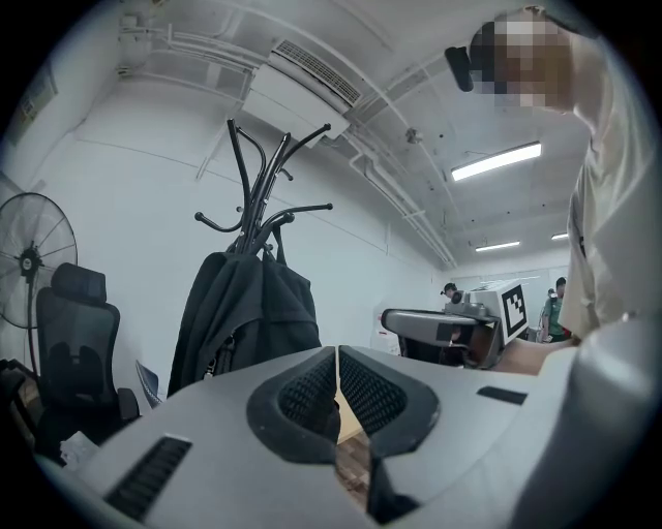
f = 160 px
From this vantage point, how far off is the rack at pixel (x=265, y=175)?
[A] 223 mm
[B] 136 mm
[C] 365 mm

C

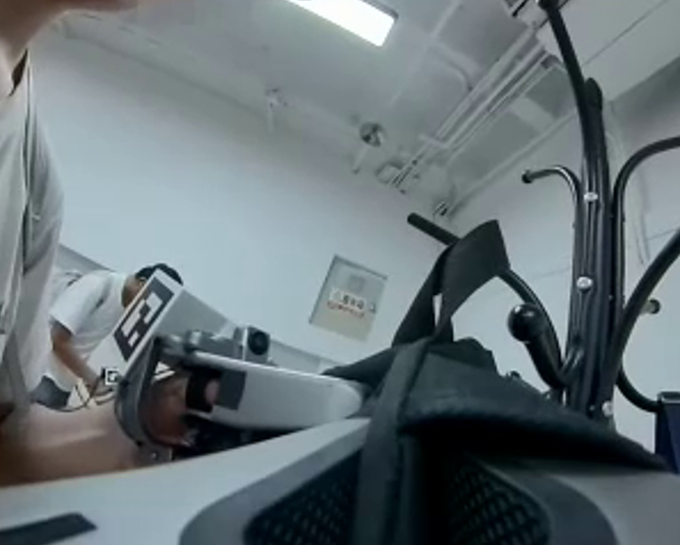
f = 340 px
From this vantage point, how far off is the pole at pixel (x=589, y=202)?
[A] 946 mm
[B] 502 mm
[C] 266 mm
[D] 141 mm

C

